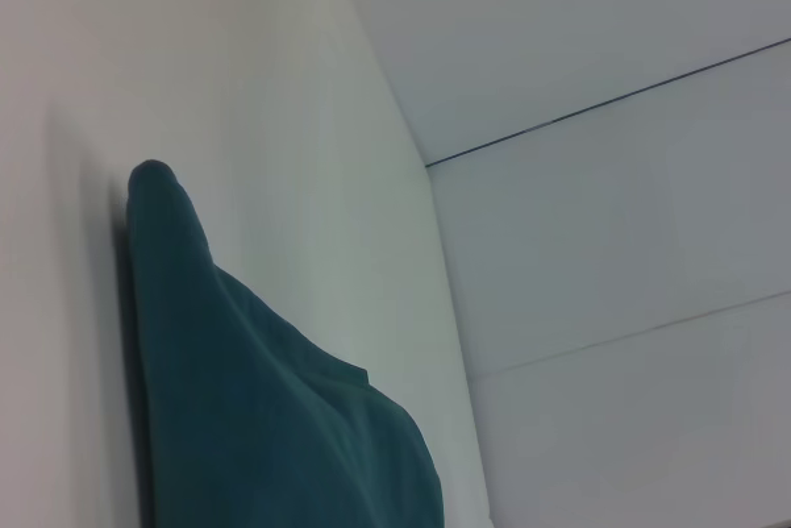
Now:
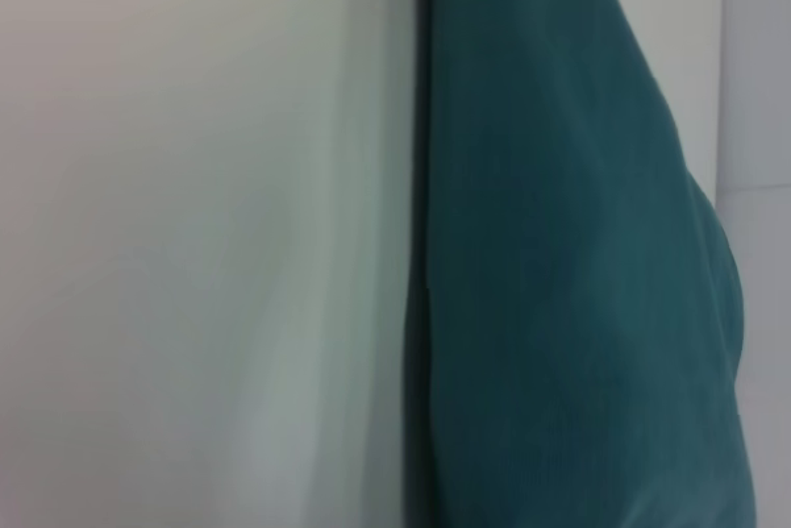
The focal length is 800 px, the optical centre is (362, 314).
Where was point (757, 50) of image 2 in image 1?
[473, 269]
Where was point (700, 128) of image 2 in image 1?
[439, 342]
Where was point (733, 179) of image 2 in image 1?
[478, 374]
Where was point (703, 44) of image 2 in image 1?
[427, 276]
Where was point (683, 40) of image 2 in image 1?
[406, 284]
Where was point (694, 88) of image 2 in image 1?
[425, 315]
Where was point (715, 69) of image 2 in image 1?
[444, 289]
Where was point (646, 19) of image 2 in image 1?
[367, 288]
